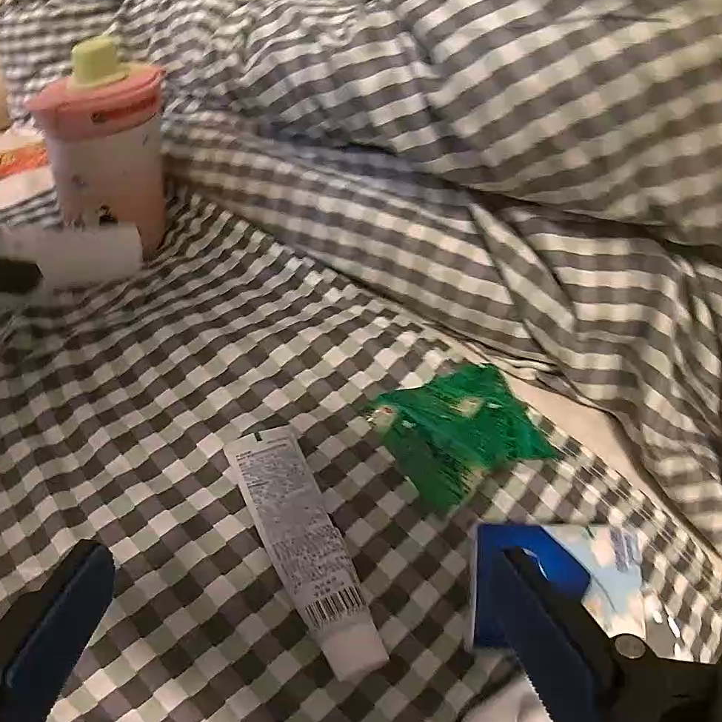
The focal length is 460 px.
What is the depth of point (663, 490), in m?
0.194
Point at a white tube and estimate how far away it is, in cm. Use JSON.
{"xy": [295, 518], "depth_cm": 18.0}
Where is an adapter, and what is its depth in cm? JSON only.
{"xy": [88, 255], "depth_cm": 21.8}
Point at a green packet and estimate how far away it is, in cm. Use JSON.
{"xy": [458, 429], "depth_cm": 19.9}
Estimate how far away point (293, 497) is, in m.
0.187
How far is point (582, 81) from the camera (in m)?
0.123
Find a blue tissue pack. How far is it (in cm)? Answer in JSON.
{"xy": [592, 570], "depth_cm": 14.1}
